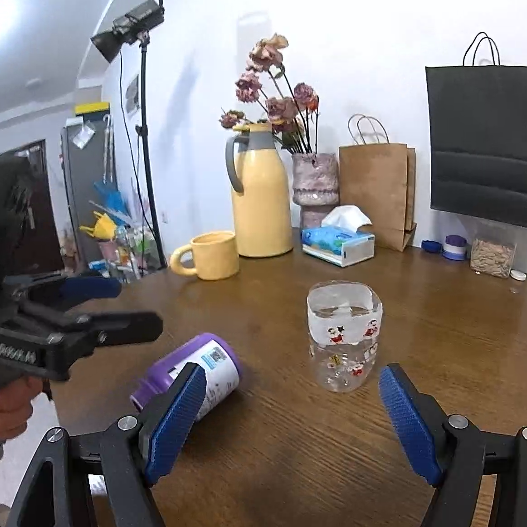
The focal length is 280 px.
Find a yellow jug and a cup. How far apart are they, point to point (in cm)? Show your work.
Yellow jug: pixel (257, 176), depth ≈ 56.8 cm
Cup: pixel (215, 254), depth ≈ 51.8 cm
Offset in the image plane ≈ 19.3 cm
Depth offset = 56.8 − 51.8 = 5.0 cm
Total distance = √(offset in the image plane² + depth offset²) = √(19.3² + 5.0²) = 19.9 cm
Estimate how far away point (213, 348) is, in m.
0.24
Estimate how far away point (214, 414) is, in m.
0.24
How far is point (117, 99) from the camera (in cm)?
172.2
